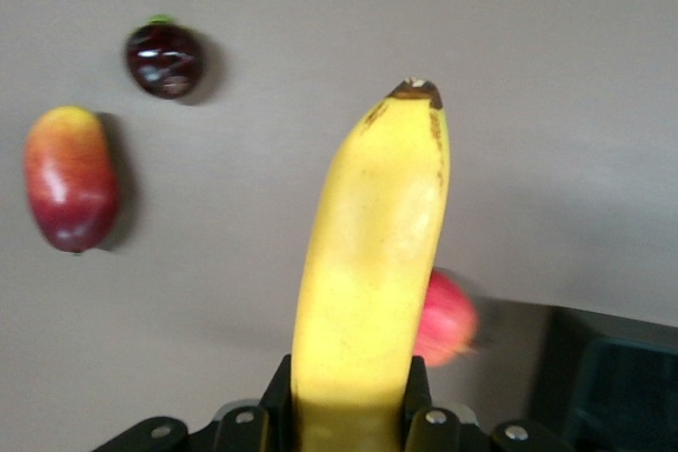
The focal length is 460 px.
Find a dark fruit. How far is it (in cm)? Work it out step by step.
Position in the image: (165, 58)
Endpoints: (134, 80), (197, 38)
Apparent span = sqrt((197 - 134)^2 + (80 - 38)^2) = 76 px
Real span ≈ 5.9 cm
Depth = focal length * real span / apparent span = 460 * 5.9 / 76 = 35.7 cm
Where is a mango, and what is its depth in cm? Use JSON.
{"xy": [71, 177], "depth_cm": 36.2}
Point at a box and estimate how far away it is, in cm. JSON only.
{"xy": [659, 384], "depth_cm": 42.7}
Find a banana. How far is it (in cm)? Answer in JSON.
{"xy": [377, 278], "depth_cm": 11.5}
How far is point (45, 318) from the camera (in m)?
0.432
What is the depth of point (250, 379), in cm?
43.6
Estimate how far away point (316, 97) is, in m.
0.399
